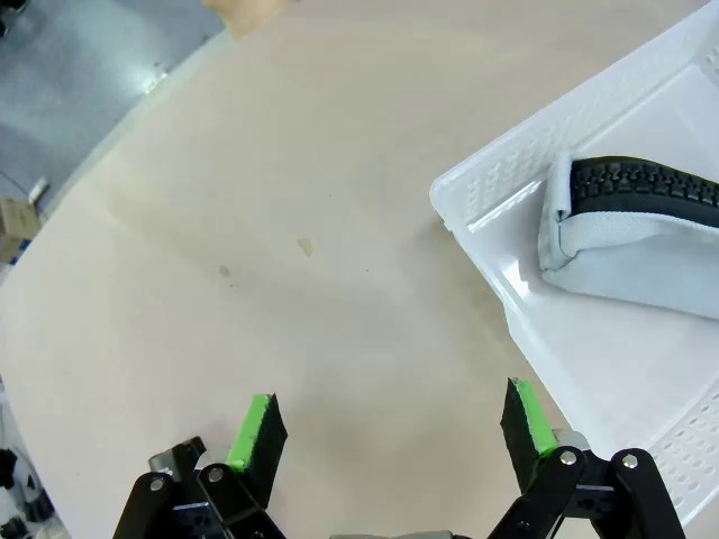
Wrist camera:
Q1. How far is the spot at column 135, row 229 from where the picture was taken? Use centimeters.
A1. 28.5 centimeters or so.

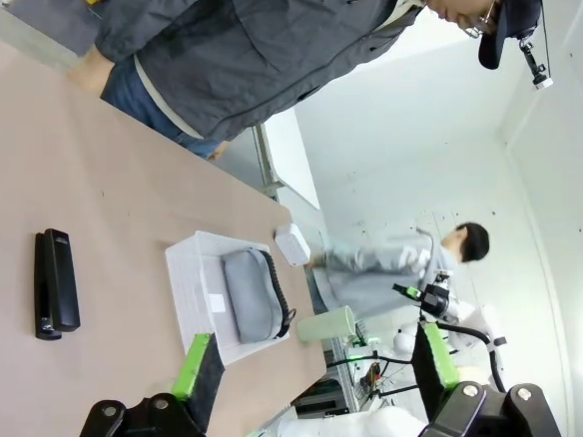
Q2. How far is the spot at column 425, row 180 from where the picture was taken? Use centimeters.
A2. 365.3 centimeters or so.

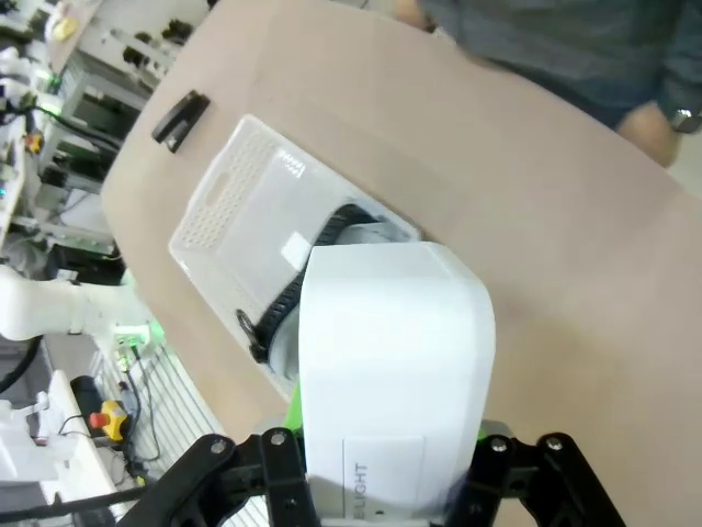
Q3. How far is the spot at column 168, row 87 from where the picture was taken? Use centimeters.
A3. 72.0 centimeters or so.

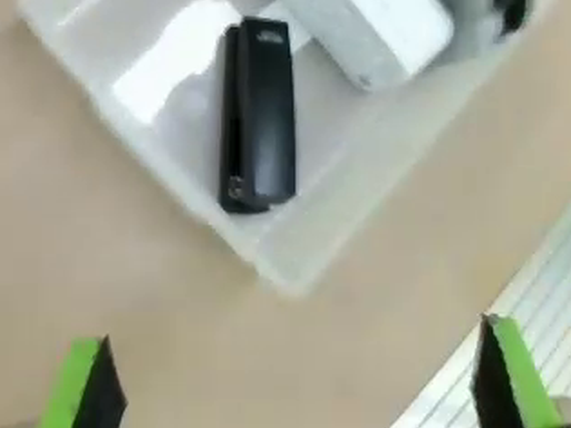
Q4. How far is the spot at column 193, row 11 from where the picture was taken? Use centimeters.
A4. 39.6 centimeters or so.

